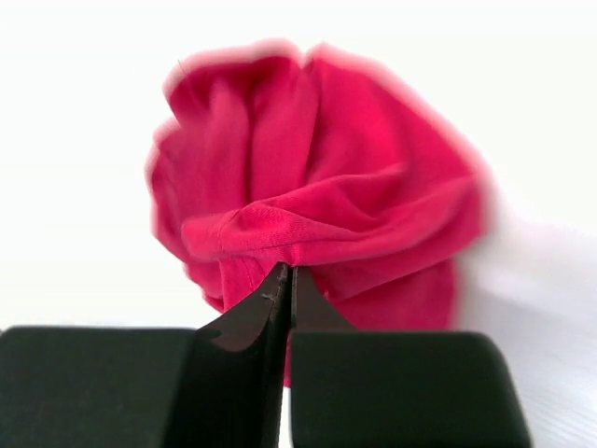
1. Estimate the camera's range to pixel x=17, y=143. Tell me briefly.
That's 39.5 cm.
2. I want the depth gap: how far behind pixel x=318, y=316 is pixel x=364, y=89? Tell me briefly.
Pixel x=364, y=89 sits 12.5 cm further back.
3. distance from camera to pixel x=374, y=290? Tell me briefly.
Pixel x=374, y=290 sits about 20.1 cm away.
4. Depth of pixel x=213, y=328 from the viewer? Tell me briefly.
8.2 cm.
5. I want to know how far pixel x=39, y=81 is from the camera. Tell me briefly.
It's about 38.1 cm away.
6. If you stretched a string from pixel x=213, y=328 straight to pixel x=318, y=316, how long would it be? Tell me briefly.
It comes to 2.5 cm.
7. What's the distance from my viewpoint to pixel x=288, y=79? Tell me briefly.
22.3 cm, roughly.
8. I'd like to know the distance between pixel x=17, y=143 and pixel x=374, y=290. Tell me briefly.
~42.2 cm
